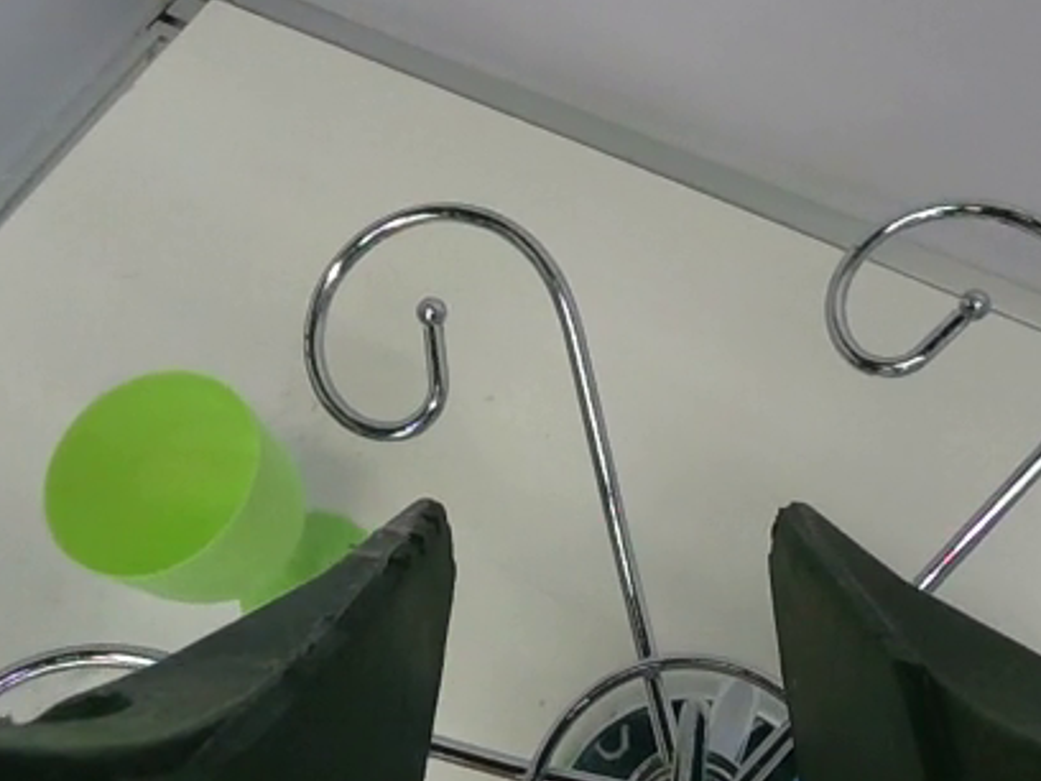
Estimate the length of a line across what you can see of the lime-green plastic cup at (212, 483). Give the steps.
Real size: about 8.0 cm
Opposite edges: (109, 575), (269, 433)
Apparent size = sqrt((269 - 109)^2 + (575 - 433)^2) = 214 px
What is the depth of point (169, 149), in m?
0.649
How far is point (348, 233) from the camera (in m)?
0.610
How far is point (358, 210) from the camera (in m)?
0.617
